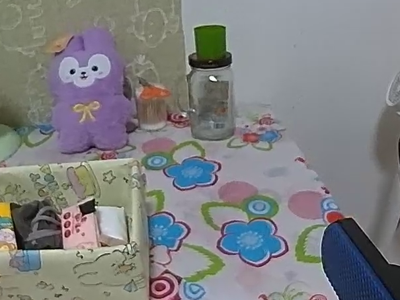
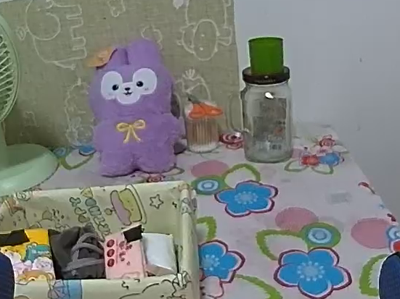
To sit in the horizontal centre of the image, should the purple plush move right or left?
Right.

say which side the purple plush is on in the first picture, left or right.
Left.

